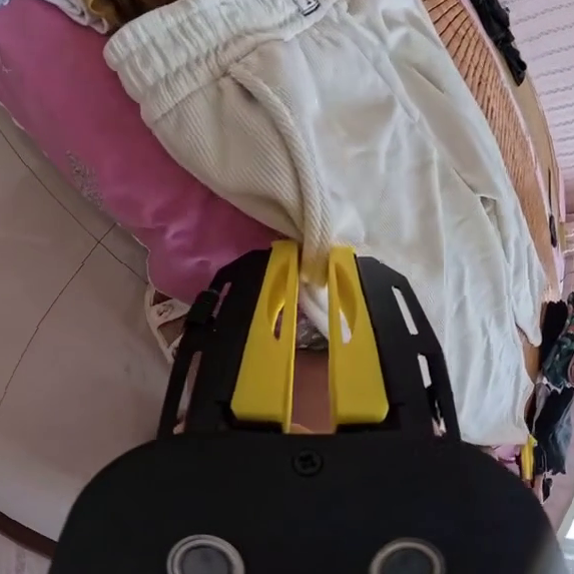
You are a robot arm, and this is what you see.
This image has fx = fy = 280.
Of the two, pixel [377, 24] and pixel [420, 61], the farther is pixel [420, 61].
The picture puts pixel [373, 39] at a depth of 202mm.
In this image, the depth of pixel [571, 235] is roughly 1241mm.
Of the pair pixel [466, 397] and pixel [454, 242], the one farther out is pixel [466, 397].
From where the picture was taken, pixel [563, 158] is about 1404mm away.
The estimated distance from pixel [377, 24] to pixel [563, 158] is 2566mm.
